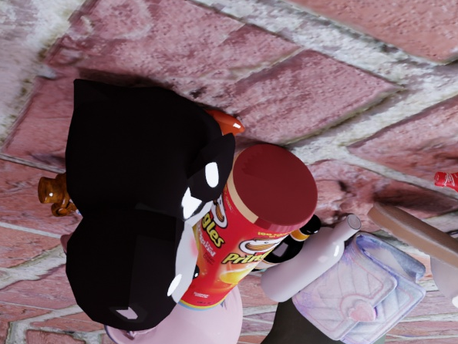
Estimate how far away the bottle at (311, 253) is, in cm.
91.4
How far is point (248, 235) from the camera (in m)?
0.666
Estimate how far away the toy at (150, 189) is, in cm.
55.9
